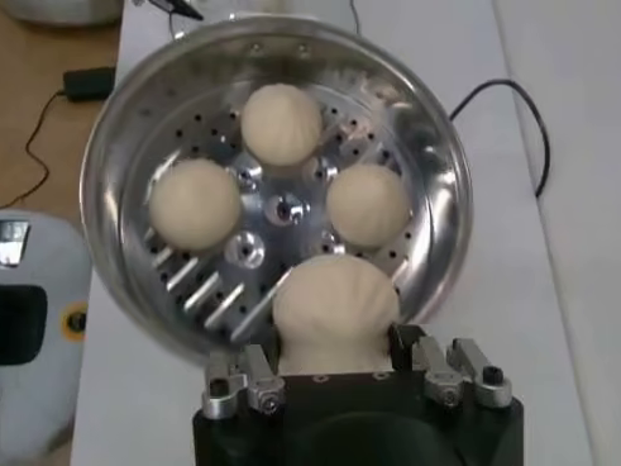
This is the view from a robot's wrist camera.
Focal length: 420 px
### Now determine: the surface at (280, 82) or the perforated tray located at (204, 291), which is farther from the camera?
The surface at (280, 82)

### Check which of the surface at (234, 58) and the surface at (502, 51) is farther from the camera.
The surface at (502, 51)

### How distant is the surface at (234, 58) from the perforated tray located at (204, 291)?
8.5 inches

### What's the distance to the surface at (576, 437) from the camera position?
19.7 inches

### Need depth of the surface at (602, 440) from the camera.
19.5 inches

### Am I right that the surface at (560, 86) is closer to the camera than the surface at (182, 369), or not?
No

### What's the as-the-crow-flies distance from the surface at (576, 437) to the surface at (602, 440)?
1.2 inches

